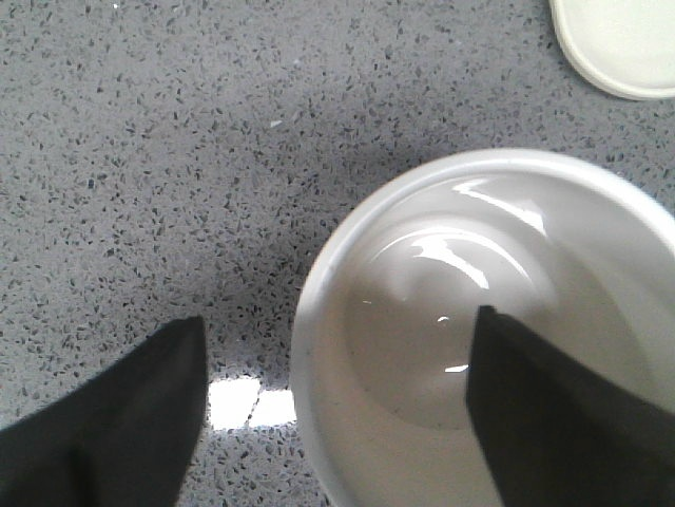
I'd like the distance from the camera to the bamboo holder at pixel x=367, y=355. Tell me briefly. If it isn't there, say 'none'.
none
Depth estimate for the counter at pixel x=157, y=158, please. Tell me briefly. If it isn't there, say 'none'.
The counter at pixel x=157, y=158 has a depth from the camera of 0.20 metres.
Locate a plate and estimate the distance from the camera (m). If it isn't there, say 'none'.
x=622, y=48, 0.20 metres
